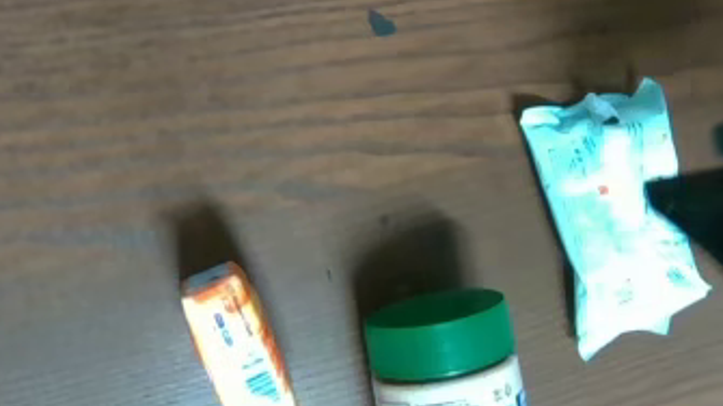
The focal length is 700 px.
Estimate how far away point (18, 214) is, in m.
0.302
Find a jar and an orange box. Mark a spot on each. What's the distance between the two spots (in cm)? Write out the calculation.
Jar: pixel (439, 337), depth ~ 29.0 cm
Orange box: pixel (232, 333), depth ~ 27.6 cm
Gap across the image ~ 8.3 cm
Depth gap = 29.0 - 27.6 = 1.4 cm
Distance = sqrt(gap across the image**2 + depth gap**2) = sqrt(8.3**2 + 1.4**2) = 8.4 cm
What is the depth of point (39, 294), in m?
0.305
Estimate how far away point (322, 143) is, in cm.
33.8
